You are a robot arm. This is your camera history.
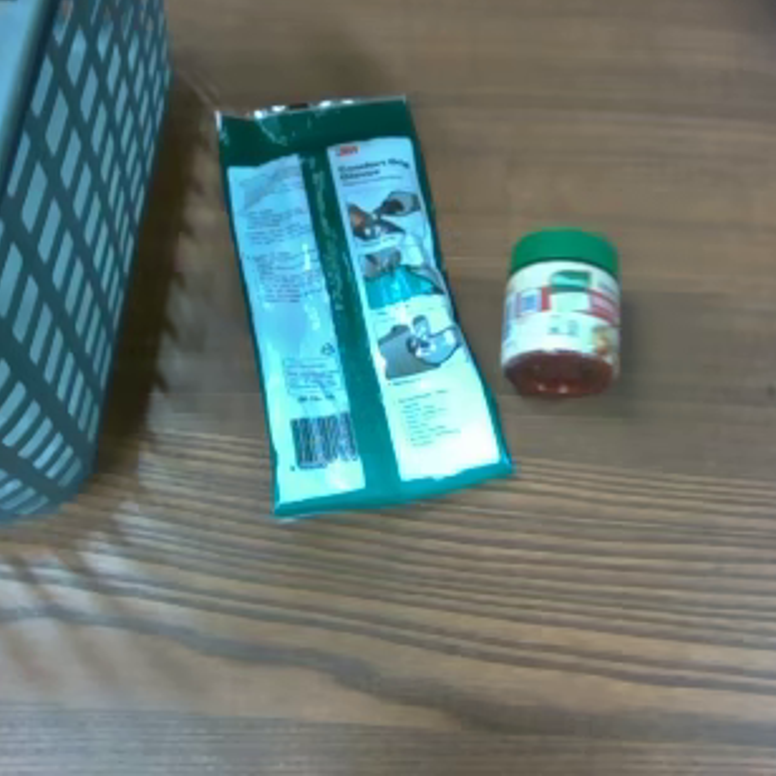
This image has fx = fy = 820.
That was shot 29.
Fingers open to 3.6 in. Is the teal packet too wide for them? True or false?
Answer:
True
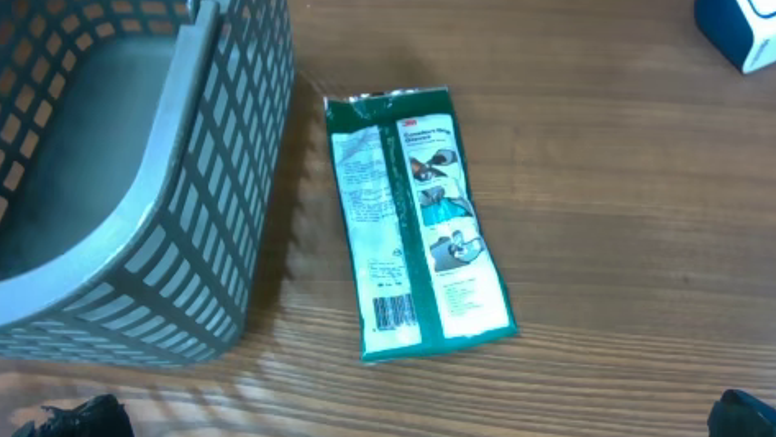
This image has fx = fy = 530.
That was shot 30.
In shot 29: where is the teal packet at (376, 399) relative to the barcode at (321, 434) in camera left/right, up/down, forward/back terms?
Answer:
1.3 in to the right, 0.8 in up, 0.5 in forward
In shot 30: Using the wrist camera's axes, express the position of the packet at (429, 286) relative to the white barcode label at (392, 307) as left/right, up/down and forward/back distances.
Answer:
1.3 in to the right, 0.7 in up, 0.4 in forward
